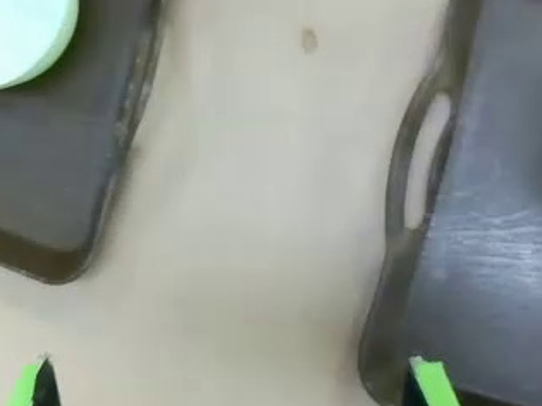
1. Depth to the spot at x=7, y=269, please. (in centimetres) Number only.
39.6
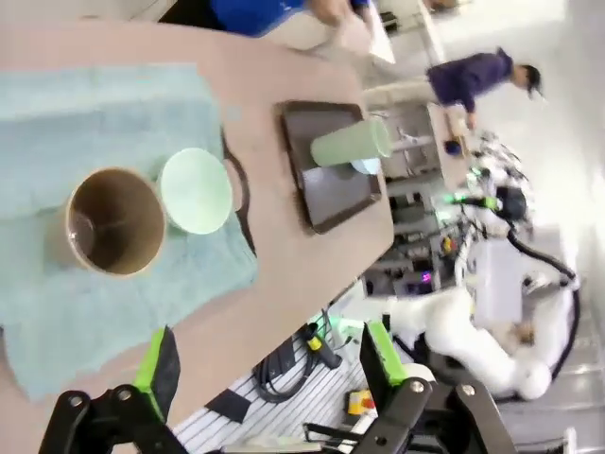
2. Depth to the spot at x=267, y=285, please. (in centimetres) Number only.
61.1
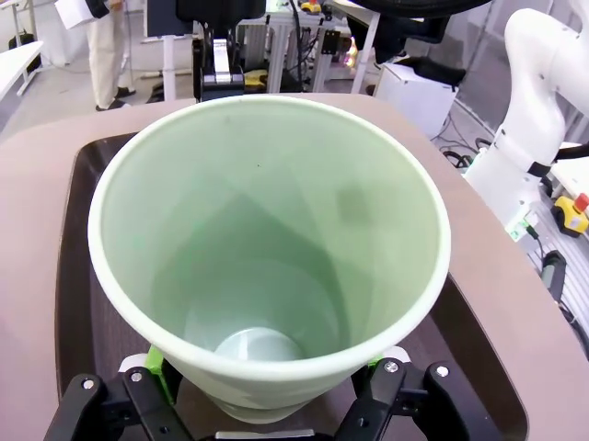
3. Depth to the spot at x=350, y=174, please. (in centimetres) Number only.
11.5
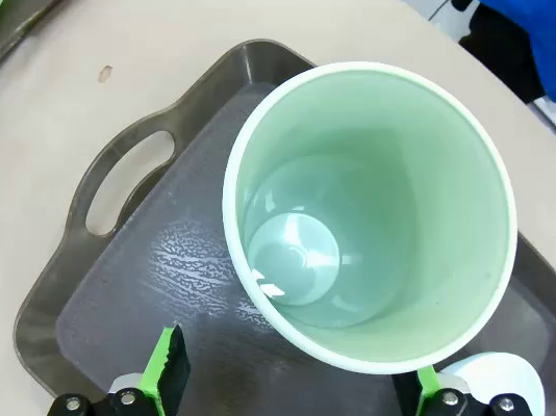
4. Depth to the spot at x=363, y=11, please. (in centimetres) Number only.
31.4
